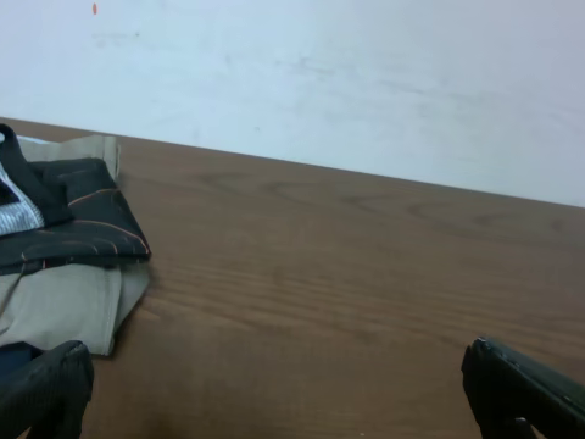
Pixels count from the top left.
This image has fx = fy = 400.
What is the distance between the camera and pixel (297, 276) in millimeters? ~382 millimeters
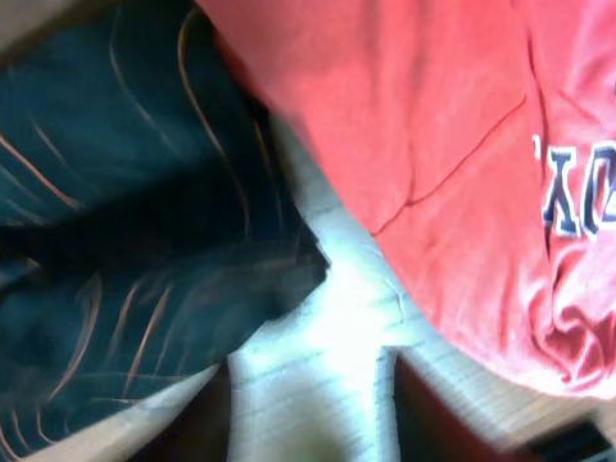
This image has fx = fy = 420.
What is the distance between the camera and pixel (512, 231) in millimeters? ~187 millimeters
